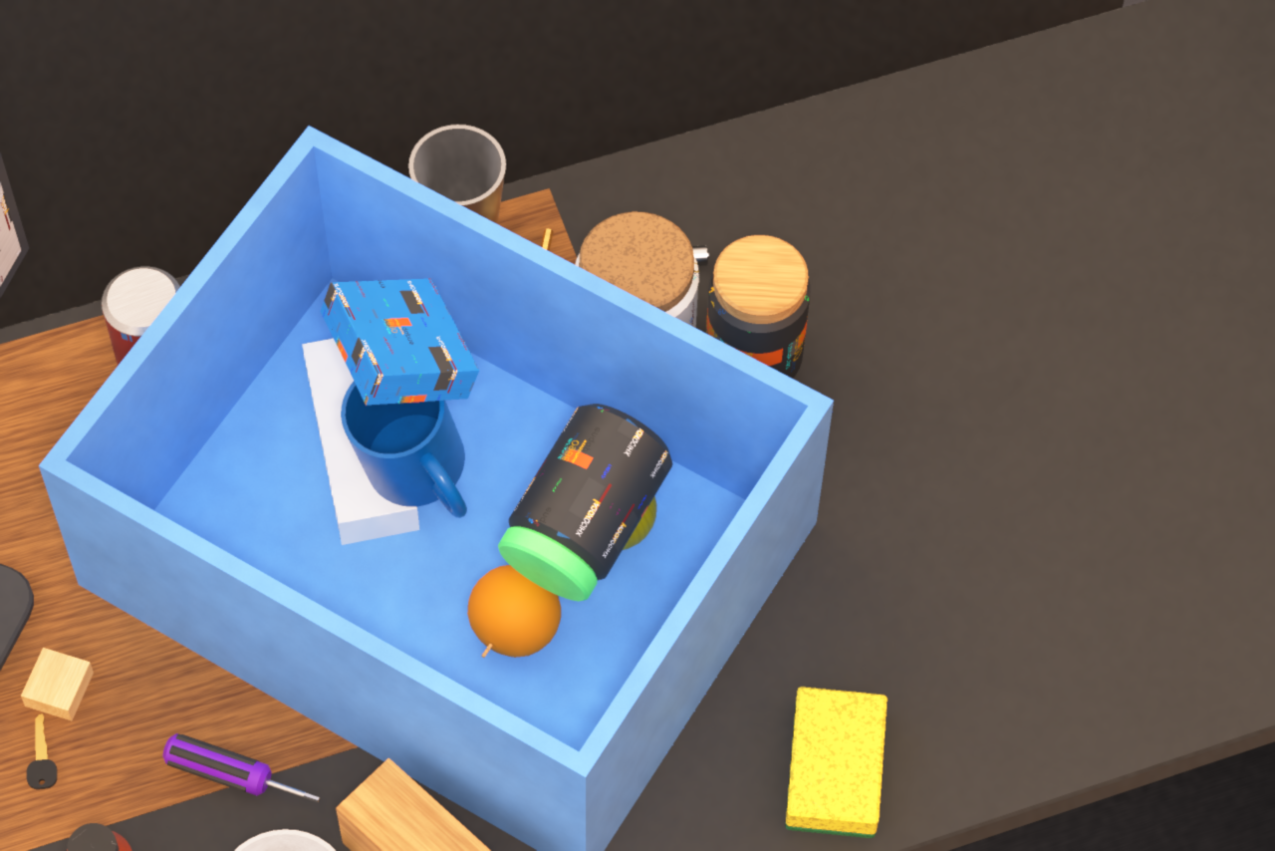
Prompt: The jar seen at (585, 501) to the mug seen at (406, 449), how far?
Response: 0.17 metres

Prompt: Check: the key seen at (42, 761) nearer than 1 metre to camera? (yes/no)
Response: no

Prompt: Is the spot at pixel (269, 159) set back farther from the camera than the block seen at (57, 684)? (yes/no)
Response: yes

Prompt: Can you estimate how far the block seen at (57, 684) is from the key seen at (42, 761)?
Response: Approximately 0.05 metres.

